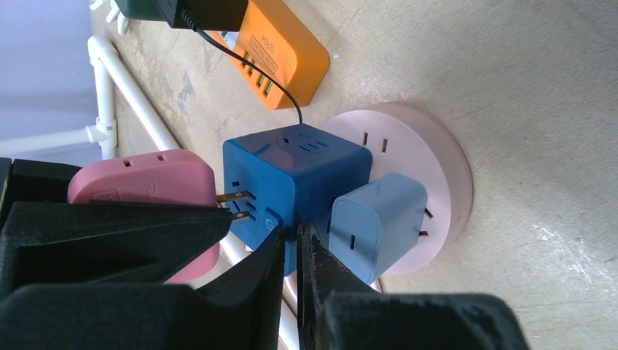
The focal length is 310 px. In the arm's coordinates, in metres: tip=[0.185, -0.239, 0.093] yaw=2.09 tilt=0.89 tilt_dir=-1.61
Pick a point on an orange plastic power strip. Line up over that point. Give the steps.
Orange plastic power strip: pixel (273, 41)
Where the gripper would land: (321, 216)
Error right in the image: about -0.081 m
Error up in the image: about 0.080 m
Image right, in the arm's axes = (cos(yaw), sin(yaw)) = (cos(2.09), sin(2.09)) = (-0.496, 0.868)
Image up, in the arm's axes = (-sin(yaw), cos(yaw)) = (-0.868, -0.496)
Move = error right * image right + error up * image up = -0.081 * (-0.496, 0.868) + 0.080 * (-0.868, -0.496) = (-0.029, -0.110) m
New position = tip + move = (0.185, -0.239) + (-0.029, -0.110) = (0.156, -0.349) m
Length of the move = sqrt((-0.029)^2 + (-0.110)^2) = 0.114 m
Lined up before moving (within 0.02 m)? 0.114 >= 0.02, so no
